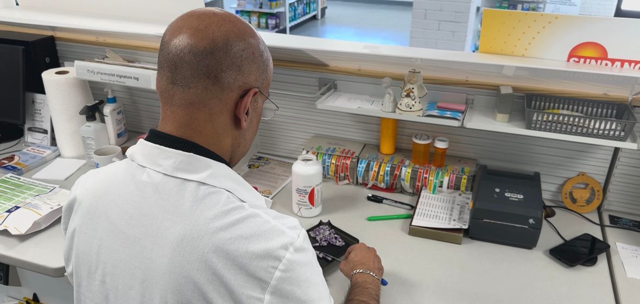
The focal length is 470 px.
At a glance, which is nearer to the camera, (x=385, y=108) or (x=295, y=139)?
(x=385, y=108)

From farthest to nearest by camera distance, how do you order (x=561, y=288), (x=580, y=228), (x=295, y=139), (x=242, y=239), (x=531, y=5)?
(x=531, y=5) > (x=295, y=139) > (x=580, y=228) > (x=561, y=288) > (x=242, y=239)

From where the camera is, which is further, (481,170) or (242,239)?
(481,170)

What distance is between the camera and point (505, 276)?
1.28 metres

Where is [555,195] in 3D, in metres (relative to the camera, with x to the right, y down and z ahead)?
(0.81, 0.15, 1.62)

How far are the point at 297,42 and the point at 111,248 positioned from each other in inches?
39.2

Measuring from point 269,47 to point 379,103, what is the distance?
1.38ft

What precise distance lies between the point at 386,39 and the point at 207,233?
6845 millimetres

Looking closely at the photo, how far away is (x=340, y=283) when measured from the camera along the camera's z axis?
49.7 inches

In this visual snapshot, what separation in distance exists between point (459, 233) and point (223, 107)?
87 cm

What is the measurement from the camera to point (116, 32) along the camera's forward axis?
5.47 feet

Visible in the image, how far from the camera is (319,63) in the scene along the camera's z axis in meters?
1.68

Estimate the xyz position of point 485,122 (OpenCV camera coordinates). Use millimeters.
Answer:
(510, -91, 1450)

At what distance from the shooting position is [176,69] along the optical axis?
0.83 m

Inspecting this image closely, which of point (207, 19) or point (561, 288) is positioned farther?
point (561, 288)

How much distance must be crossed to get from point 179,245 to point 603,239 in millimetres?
1294

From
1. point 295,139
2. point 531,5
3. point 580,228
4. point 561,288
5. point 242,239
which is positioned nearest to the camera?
point 242,239

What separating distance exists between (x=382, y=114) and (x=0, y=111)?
1.59 m

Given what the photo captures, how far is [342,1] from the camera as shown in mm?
10852

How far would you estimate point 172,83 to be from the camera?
837 mm

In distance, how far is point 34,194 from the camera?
1545mm

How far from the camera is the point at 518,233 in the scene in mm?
1371

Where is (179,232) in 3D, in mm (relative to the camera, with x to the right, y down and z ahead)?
(-231, 131, 771)
